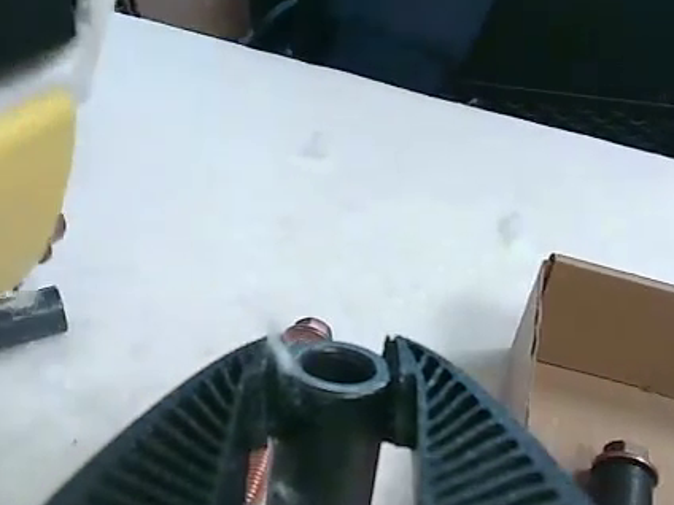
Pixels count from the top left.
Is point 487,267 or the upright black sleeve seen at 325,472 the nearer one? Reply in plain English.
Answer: For point 487,267 versus the upright black sleeve seen at 325,472, closer to the camera is the upright black sleeve seen at 325,472.
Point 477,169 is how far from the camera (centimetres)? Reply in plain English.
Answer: The camera is separated from point 477,169 by 39.6 cm.
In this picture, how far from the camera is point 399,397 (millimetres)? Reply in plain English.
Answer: Relative to the camera, point 399,397 sits at a depth of 121 mm.
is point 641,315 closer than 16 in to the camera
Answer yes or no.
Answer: yes
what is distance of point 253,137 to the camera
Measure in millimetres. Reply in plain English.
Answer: Along the camera's viewing axis, point 253,137 is 391 mm out.
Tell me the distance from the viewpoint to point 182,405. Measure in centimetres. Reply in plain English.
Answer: The distance between the lens and point 182,405 is 11.0 cm.
